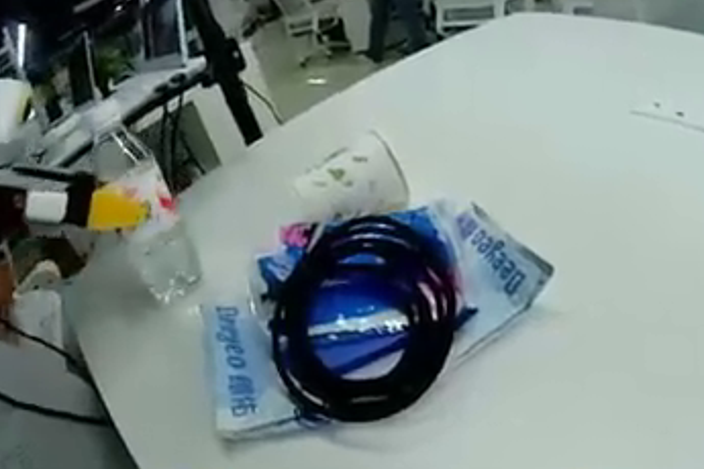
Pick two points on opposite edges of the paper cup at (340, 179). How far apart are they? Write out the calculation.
Actual size ~ 8.4 cm
Opposite edges: (294, 189), (400, 167)
Size in the image = sqrt((400 - 294)**2 + (189 - 167)**2) = 108 px
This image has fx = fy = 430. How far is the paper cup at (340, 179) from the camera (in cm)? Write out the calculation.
Distance from the camera = focal length * actual size / size in the image = 430 * 8.4 / 108 = 33.4 cm
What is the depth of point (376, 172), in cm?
32.3
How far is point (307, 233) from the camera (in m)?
0.280
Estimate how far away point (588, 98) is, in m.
0.458
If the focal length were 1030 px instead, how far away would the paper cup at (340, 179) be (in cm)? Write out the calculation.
Distance from the camera = focal length * actual size / size in the image = 1030 * 8.4 / 108 = 80.1 cm
